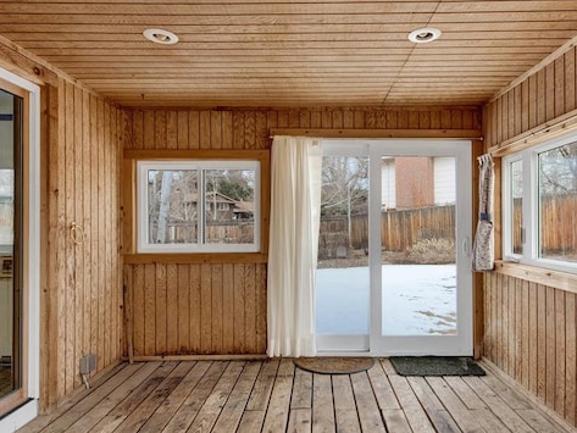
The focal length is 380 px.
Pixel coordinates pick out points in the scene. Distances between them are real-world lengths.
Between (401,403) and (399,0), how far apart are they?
2.49m

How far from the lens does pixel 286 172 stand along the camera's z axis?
11.3 ft

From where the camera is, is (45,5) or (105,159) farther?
(105,159)

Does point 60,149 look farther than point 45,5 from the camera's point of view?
Yes

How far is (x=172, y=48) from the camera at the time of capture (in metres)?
2.41

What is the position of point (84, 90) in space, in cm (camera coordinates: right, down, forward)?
(-160, -100, 316)

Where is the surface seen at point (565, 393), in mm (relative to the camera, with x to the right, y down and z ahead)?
(1724, 1101, 2216)

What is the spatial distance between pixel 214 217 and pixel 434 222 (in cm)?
210

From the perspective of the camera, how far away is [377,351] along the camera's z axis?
3468 mm

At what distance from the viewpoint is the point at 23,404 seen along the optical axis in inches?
99.9

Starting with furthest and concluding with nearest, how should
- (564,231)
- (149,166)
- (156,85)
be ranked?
(149,166), (156,85), (564,231)

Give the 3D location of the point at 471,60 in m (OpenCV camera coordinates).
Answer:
(1.23, -1.05, 2.46)

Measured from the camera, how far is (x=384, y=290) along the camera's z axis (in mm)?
3491

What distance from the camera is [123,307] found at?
3.64 m

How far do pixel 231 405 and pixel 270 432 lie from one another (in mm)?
469

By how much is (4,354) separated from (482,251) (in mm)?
3558

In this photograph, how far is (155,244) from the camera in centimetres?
374

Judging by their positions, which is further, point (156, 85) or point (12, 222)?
point (156, 85)

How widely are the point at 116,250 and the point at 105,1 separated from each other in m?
2.26

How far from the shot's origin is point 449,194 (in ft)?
11.4

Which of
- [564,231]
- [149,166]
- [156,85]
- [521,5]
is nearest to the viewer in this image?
[521,5]

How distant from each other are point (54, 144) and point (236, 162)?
4.71 feet

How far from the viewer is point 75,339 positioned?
296cm
